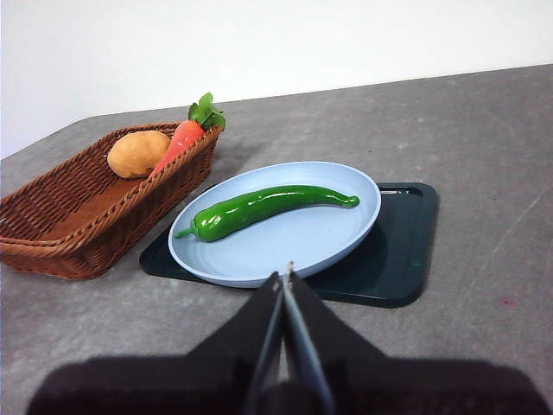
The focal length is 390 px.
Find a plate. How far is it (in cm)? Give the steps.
Position in the image: (314, 237)
Opposite edges: (168, 245), (380, 203)
Apparent size = sqrt((380 - 168)^2 + (245 - 203)^2) = 216 px
Physical size: about 19.1 cm
Distance = focal length * physical size / apparent size = 390 * 19.1 / 216 = 34.5 cm
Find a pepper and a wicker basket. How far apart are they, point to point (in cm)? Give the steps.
Pepper: at (235, 213), depth: about 37.7 cm
Wicker basket: at (72, 220), depth: about 48.6 cm
Gap across the image: about 21.6 cm
Depth gap = 48.6 - 37.7 = 10.9 cm
Distance = sqrt(gap across the image^2 + depth gap^2) = sqrt(21.6^2 + 10.9^2) = 24.2 cm
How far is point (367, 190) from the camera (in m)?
0.36
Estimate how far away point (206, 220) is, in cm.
37.1
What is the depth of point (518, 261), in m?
0.29
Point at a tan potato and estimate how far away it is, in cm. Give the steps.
Position in the image: (136, 151)
Opposite edges: (119, 176), (153, 130)
Apparent size = sqrt((153 - 119)^2 + (176 - 130)^2) = 57 px
Physical size: about 7.8 cm
Distance = focal length * physical size / apparent size = 390 * 7.8 / 57 = 53.4 cm
